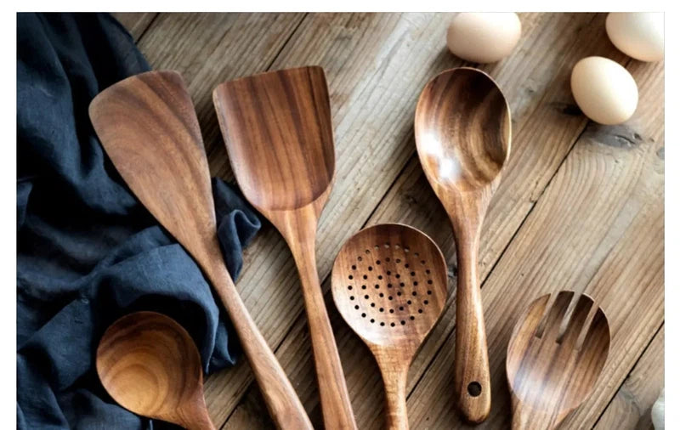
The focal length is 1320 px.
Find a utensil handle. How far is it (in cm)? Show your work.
Location: (471, 330)
Endpoints: (466, 227), (474, 422)
Size in pixels = sqrt((474 - 466)^2 + (422 - 227)^2) = 195 px
Actual size: about 13.3 cm
Depth = focal length * actual size / size in pixels = 1320 * 13.3 / 195 = 90.0 cm
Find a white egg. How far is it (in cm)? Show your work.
Location: (484, 36)
Endpoints: (446, 40), (521, 31)
Size in pixels = sqrt((521 - 446)^2 + (40 - 31)^2) = 76 px
Actual size: about 5.3 cm
Depth = focal length * actual size / size in pixels = 1320 * 5.3 / 76 = 92.1 cm
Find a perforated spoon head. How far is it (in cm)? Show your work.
Location: (390, 286)
Endpoints: (382, 225), (407, 363)
Size in pixels = sqrt((407 - 382)^2 + (363 - 225)^2) = 140 px
Actual size: about 9.7 cm
Depth = focal length * actual size / size in pixels = 1320 * 9.7 / 140 = 91.5 cm
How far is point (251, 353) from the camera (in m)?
0.894
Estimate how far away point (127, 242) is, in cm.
90.5
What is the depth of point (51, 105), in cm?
90.4
